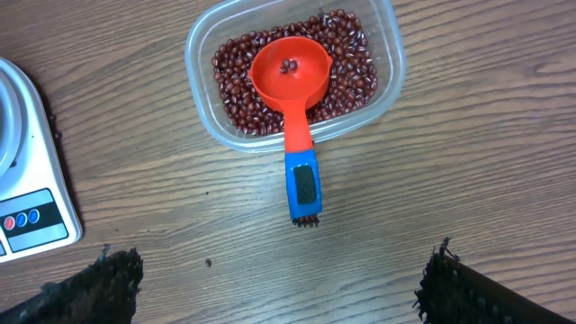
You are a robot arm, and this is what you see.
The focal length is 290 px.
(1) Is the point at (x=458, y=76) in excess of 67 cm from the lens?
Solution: no
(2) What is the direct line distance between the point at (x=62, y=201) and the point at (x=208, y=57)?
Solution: roughly 21.3 cm
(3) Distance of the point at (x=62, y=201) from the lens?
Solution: roughly 29.4 cm
